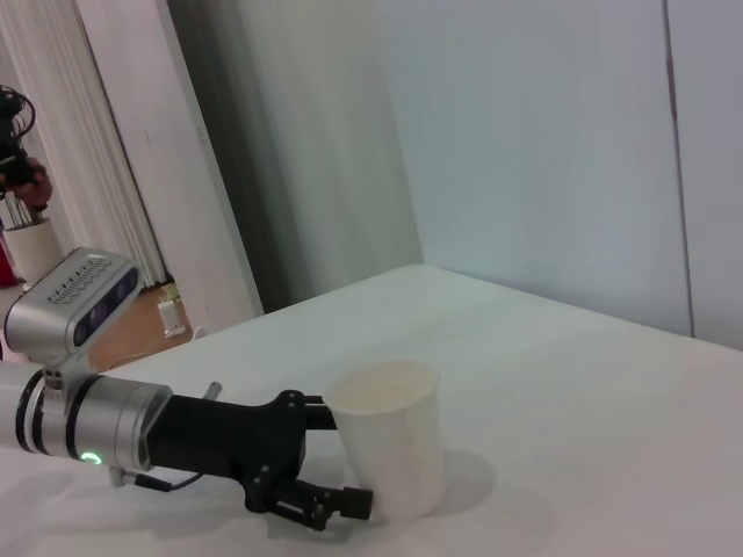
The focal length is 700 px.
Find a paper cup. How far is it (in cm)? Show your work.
Pixel: (389, 447)
Endpoints: (379, 362), (393, 520)
Size in pixels = sqrt((393 - 379)^2 + (520 - 362)^2) = 159 px
Actual size ≈ 9.7 cm
Distance = focal length * actual size / size in pixels = 700 * 9.7 / 159 = 42.7 cm
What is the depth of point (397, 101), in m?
0.824
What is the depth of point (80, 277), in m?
0.425
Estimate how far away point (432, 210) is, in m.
0.839
